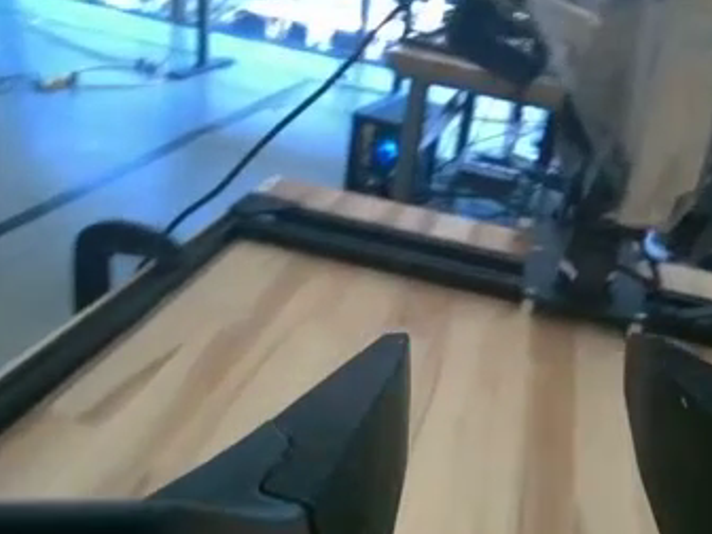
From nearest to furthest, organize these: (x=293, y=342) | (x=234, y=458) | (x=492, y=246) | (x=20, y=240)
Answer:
(x=234, y=458)
(x=293, y=342)
(x=492, y=246)
(x=20, y=240)

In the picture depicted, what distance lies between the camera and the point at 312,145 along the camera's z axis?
3516mm

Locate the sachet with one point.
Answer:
(674, 43)

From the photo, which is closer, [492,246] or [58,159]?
[492,246]

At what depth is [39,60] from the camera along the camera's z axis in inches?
168.39

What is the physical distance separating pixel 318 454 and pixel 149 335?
53.2 centimetres

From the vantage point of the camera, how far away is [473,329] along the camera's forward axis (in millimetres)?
629

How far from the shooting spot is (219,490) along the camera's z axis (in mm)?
62

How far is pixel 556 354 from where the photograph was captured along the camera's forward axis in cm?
60.4

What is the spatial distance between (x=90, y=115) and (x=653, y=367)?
13.054 ft

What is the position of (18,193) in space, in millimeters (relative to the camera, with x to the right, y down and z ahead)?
(-1262, -282, 2823)

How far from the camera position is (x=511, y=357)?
1.950ft

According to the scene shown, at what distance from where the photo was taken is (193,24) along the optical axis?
4800 millimetres

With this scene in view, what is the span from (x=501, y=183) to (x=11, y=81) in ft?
9.420

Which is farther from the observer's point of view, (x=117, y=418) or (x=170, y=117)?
(x=170, y=117)

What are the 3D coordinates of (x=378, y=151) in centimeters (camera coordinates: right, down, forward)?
(9.0, -42.2, 251.1)

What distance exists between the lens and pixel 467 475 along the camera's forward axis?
0.461 metres

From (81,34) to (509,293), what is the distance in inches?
189.69
